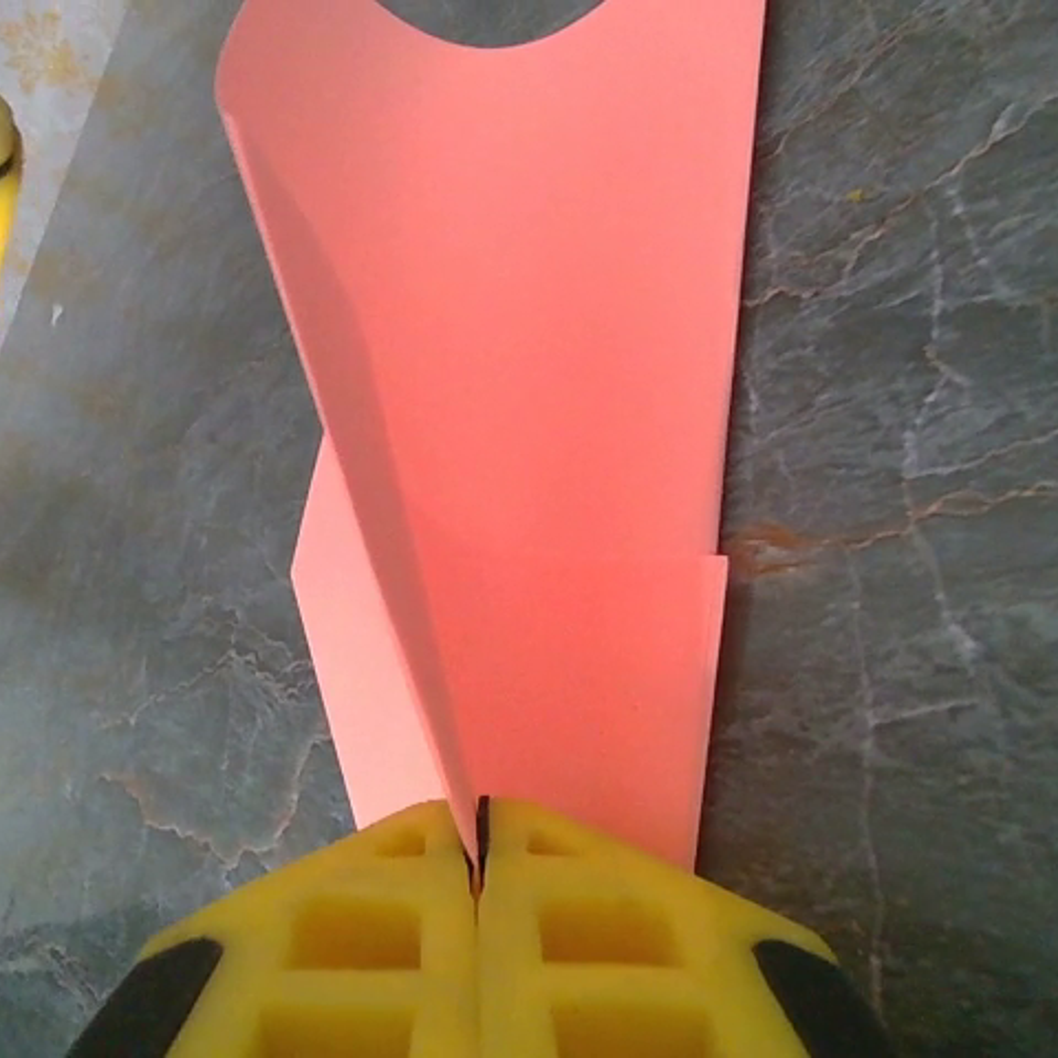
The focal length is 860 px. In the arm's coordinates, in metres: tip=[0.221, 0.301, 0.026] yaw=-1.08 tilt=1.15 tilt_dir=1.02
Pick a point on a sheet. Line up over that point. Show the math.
Sheet: at (543, 439)
Going straight down, the gripper lands at: (574, 853)
Gap right in the image ≈ 0.005 m (as if seen from straight overhead; perspective puts the point's pixel left of the landing spot)
Gap up in the image ≈ 0.050 m
Image right, in the arm's axes = (cos(yaw), sin(yaw)) = (cos(-1.08), sin(-1.08)) = (0.471, -0.882)
Image up, in the arm's axes = (-sin(yaw), cos(yaw)) = (0.882, 0.471)
Move = gap right · image right + gap up · image up = 0.005 · (0.471, -0.882) + 0.050 · (0.882, 0.471) = (0.046, 0.019) m
Goal = tip + move = (0.221, 0.301) + (0.046, 0.019) = (0.267, 0.320) m
Distance to move = √(0.046² + 0.019²) = 0.050 m
Lined up before the move (within 0.02 m)? 0.050 ≥ 0.02, so no
